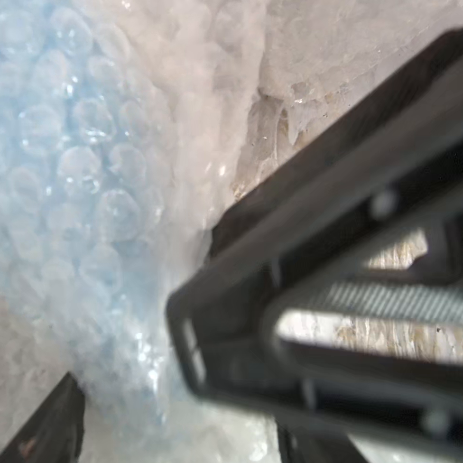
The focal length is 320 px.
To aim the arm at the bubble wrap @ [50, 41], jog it 2.7 cm left and 8.5 cm up.
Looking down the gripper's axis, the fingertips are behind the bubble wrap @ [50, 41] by 0.8 cm.
